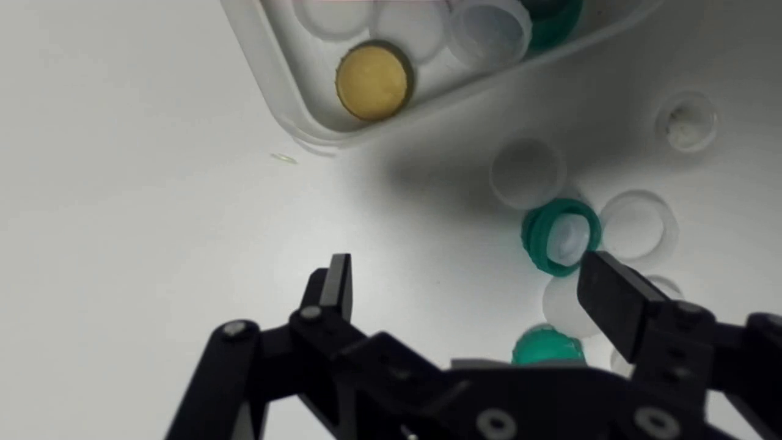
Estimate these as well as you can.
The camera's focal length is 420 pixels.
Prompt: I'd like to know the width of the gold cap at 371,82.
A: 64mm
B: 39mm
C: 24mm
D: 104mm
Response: B

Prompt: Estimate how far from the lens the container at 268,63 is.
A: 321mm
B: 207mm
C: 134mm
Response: B

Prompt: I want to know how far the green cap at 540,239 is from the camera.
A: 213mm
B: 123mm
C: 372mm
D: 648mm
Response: A

